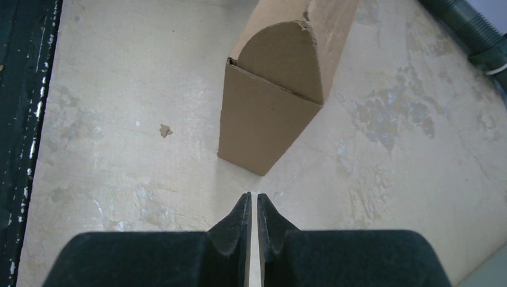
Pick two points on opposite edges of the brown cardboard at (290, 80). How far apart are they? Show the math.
True size: about 5.9 cm
Opposite edges: (228, 61), (328, 93)
Size in the image = sqrt((328 - 228)^2 + (93 - 61)^2) = 105 px
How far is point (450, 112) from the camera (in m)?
0.422
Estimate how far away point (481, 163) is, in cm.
40.4
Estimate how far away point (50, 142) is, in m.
0.276
